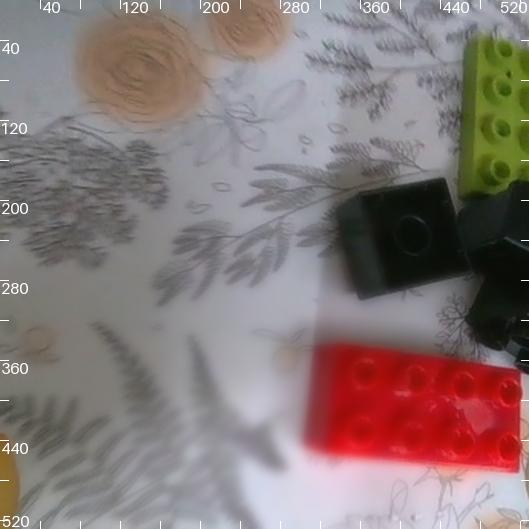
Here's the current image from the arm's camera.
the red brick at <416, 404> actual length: 0.07 meters
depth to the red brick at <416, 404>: 0.18 meters
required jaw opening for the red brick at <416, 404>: 0.03 meters
